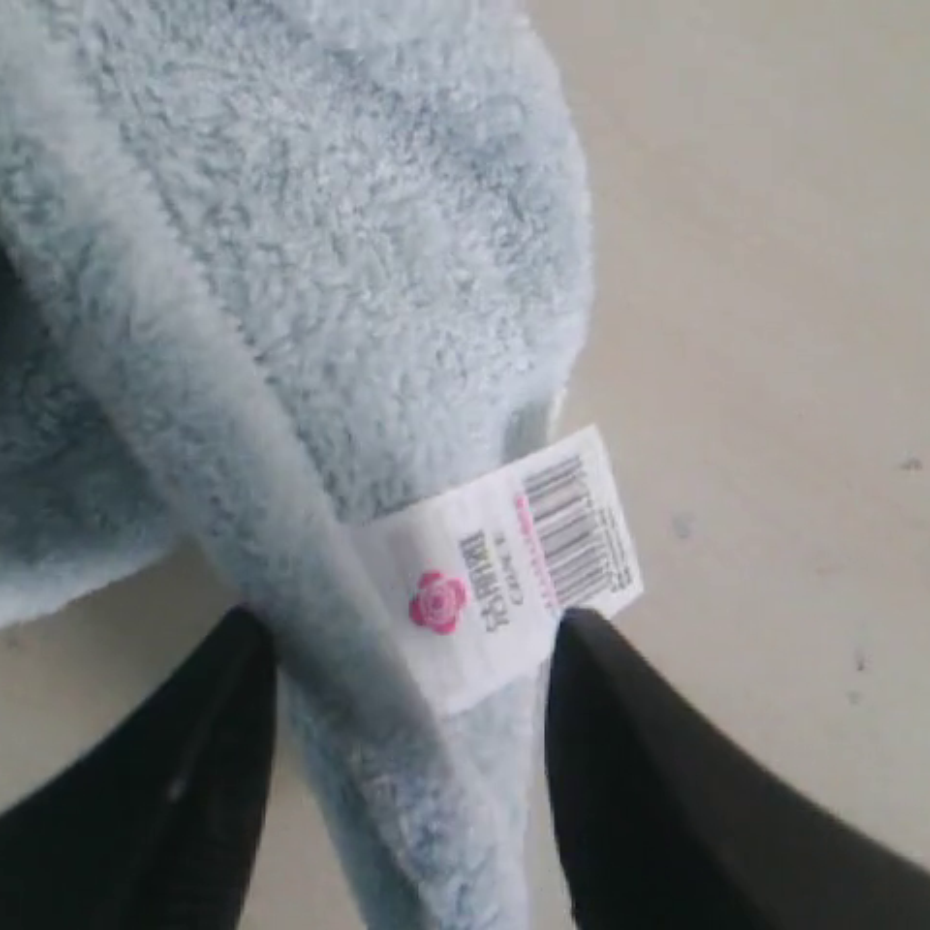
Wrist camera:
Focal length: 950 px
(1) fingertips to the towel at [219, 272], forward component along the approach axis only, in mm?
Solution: Close to 19 mm.
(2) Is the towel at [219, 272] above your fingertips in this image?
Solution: Yes.
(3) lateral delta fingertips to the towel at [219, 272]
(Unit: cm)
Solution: Roughly 2.5 cm to the left for the towel at [219, 272].
